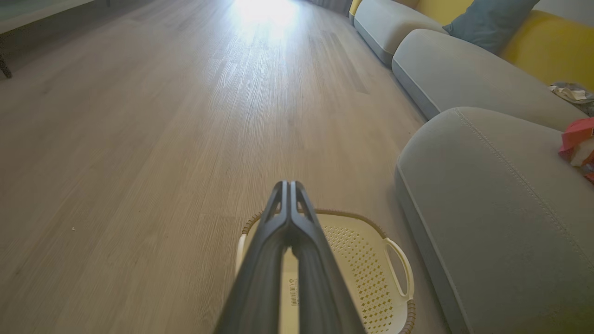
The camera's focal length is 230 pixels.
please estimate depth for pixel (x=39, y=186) 50.6cm
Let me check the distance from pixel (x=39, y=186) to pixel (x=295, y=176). 64.0cm
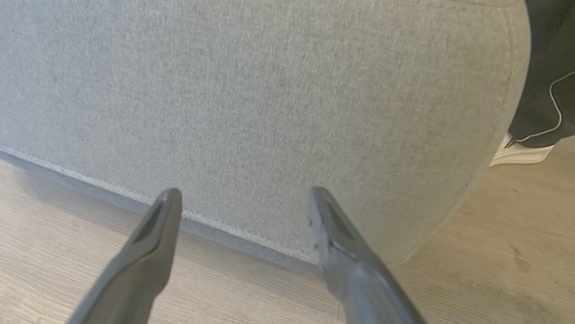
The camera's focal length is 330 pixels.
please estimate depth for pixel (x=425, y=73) 17.9cm
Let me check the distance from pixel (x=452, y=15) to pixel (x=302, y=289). 32.0cm
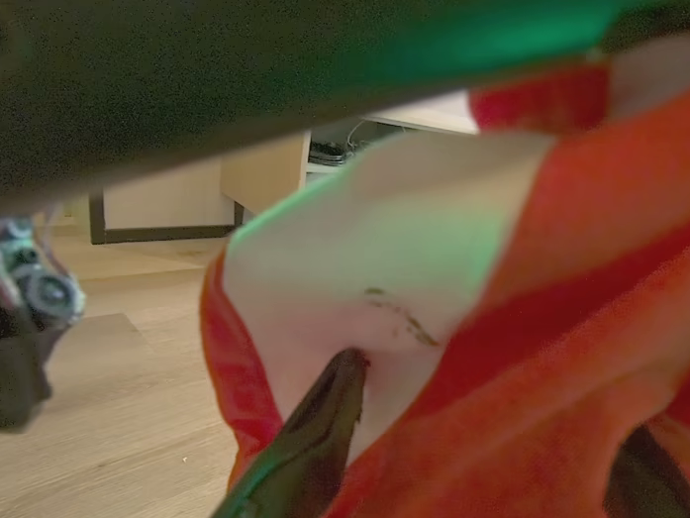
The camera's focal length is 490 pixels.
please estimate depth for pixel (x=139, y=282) 125.8cm
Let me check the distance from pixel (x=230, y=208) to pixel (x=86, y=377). 70.0cm
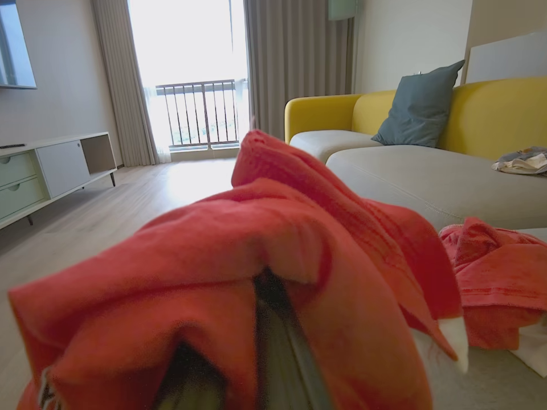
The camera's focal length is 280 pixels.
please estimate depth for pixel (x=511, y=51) 128.5cm
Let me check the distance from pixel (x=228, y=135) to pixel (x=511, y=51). 259.5cm
